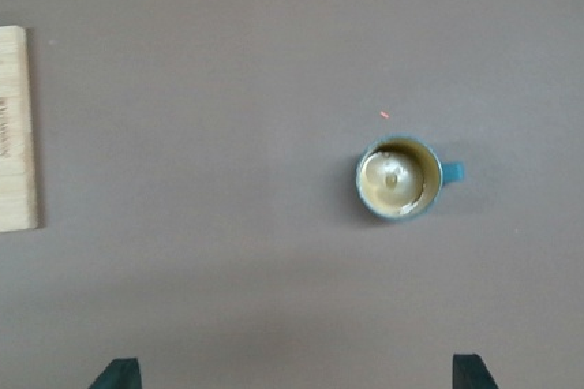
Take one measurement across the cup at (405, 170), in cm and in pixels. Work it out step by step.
True size ~ 9.4 cm
Endpoints: (366, 206), (430, 149)
Size in the image = sqrt((430 - 366)**2 + (206 - 149)**2) = 86 px
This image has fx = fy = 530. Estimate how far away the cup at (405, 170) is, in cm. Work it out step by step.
Distance = focal length * true size / size in the image = 530 * 9.4 / 86 = 57.9 cm
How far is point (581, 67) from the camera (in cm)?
59.3
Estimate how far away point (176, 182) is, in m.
0.608
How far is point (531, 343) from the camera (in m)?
0.579
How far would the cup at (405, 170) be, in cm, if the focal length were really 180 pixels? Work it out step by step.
Distance = focal length * true size / size in the image = 180 * 9.4 / 86 = 19.7 cm
